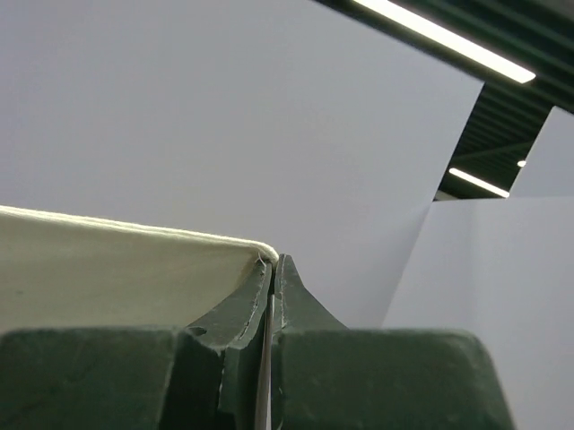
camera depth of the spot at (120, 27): 527 mm
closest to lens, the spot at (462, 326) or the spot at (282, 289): the spot at (282, 289)
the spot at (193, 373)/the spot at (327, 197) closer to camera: the spot at (193, 373)
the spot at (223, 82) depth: 573 mm
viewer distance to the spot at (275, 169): 615 mm
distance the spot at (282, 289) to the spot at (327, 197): 553 mm
